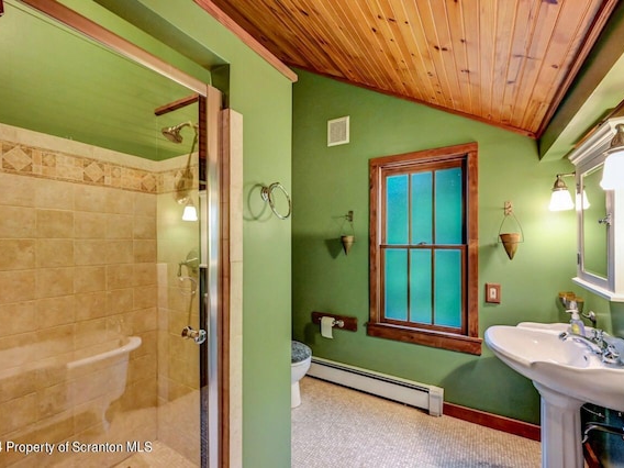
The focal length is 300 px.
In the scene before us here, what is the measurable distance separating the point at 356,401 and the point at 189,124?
2.42m

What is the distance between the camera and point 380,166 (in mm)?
2621

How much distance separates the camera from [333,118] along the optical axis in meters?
2.89

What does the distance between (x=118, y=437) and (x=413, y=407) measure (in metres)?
2.05

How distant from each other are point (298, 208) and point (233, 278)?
1971 mm

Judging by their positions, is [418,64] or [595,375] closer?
[595,375]

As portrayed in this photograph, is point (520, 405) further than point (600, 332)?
Yes

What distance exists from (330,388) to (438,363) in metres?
1.00

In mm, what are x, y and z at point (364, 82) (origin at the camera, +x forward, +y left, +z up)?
(2583, -453, 1316)

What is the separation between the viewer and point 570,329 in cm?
169

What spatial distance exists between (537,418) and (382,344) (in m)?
1.12

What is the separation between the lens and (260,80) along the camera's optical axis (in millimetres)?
1363

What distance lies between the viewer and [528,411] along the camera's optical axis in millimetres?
2048

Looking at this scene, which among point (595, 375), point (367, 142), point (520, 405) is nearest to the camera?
point (595, 375)

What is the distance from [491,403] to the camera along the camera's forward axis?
2156 mm

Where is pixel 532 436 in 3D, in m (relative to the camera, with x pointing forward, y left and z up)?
(2.02, -1.50, -1.38)

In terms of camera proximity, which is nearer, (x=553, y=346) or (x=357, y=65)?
(x=553, y=346)

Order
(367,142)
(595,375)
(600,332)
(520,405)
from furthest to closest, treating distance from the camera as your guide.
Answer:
(367,142)
(520,405)
(600,332)
(595,375)

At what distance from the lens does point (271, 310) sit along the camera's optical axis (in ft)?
4.70

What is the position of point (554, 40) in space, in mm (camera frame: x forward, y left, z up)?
(1078, -882, 707)

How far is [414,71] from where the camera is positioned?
1.80m

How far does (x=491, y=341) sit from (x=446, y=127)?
1576 mm

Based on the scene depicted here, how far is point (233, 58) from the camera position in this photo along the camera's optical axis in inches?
48.1
